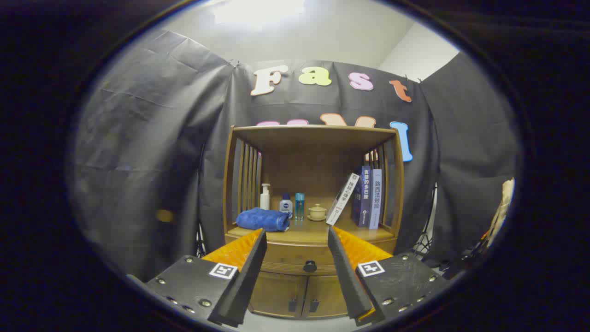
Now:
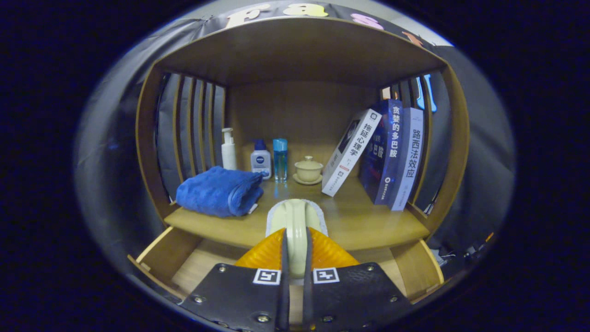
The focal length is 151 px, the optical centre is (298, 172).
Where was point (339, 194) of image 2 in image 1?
[337, 224]
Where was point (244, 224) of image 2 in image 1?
[284, 234]
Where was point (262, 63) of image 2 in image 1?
[291, 145]
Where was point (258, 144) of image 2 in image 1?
[285, 195]
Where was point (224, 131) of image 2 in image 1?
[263, 185]
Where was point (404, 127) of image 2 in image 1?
[371, 180]
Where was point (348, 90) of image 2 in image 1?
[342, 159]
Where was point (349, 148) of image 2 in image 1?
[341, 197]
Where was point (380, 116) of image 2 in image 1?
[358, 176]
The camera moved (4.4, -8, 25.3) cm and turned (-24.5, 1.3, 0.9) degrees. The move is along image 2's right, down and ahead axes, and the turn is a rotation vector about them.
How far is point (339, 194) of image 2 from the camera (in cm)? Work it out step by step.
Same point in image 1: (337, 224)
Lens distortion: too large to triangulate
Depth ≈ 36.7 cm
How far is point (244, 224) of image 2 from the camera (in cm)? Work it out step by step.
Same point in image 1: (284, 234)
Lens distortion: too large to triangulate
Depth ≈ 24.6 cm
